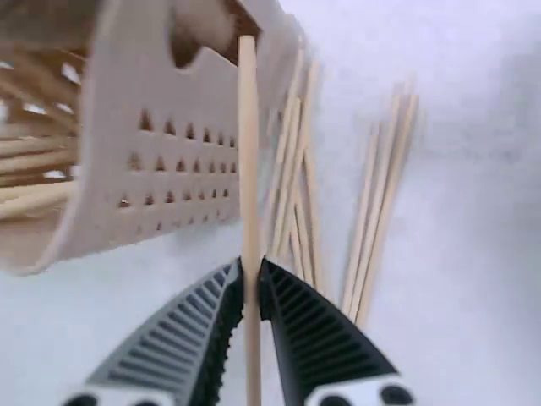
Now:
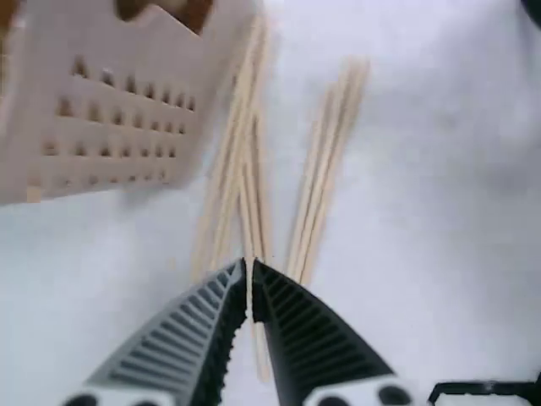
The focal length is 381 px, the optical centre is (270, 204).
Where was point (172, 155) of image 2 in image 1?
[226, 194]
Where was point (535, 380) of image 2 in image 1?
out of view
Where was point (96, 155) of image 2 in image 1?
[163, 202]
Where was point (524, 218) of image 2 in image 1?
out of view
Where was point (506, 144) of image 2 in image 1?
out of view
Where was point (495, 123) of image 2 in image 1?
out of view
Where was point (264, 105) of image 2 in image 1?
[315, 137]
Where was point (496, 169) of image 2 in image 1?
out of view
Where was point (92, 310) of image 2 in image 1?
hidden
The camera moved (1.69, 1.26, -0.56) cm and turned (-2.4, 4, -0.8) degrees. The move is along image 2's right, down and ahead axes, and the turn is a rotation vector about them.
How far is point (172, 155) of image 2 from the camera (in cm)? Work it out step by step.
Same point in image 1: (226, 194)
Lens distortion: small
With the camera's turn undone = (226, 194) rotated by (2.4, -4, 0.8) degrees = (199, 177)
Parallax in x = 199 - 172 = 27 px
Pixels from centre = 199 - 270 = -71 px
Depth = (focal length × move right - pixels from centre × move ahead) / parallax = (381 × 1.69 - (-71) × (-0.56)) / 27 = (643.89 - 39.76) / 27 = 604.13 / 27 = 22.4 cm
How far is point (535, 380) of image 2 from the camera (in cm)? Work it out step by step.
Same point in image 1: out of view, so can't triangulate
Depth ≈ 23.4 cm
